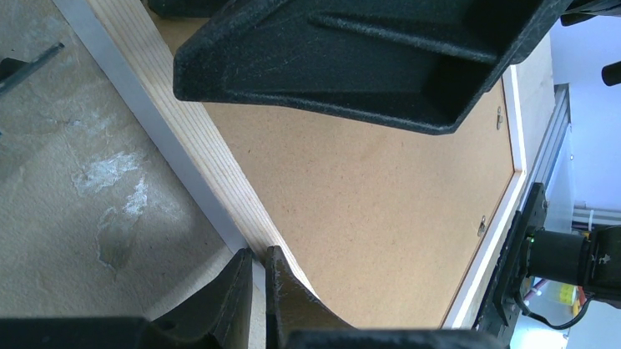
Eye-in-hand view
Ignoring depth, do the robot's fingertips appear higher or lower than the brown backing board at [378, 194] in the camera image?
lower

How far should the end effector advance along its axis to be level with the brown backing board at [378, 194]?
7cm

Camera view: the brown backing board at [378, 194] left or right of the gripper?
right

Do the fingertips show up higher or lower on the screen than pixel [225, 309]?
higher

